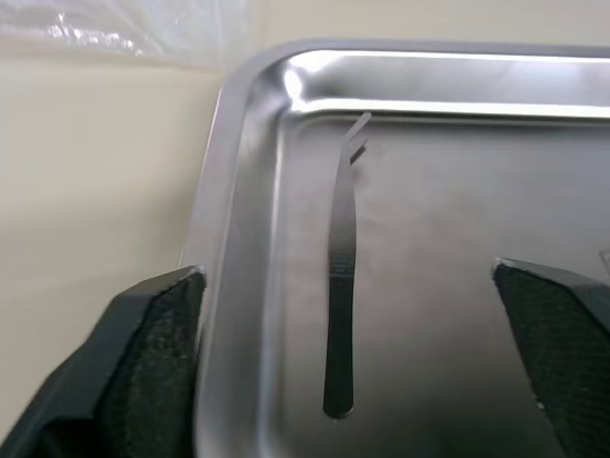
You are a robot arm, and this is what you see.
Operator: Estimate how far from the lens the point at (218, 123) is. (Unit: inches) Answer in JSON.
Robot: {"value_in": 6.8}
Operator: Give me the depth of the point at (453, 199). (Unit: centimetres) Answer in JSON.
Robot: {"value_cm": 17.2}
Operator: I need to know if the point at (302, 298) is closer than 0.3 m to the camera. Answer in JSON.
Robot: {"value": true}
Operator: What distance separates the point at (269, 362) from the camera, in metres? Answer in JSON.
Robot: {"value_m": 0.124}
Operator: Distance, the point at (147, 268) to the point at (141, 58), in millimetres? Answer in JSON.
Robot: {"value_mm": 133}
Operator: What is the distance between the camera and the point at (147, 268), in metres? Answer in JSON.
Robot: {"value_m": 0.145}
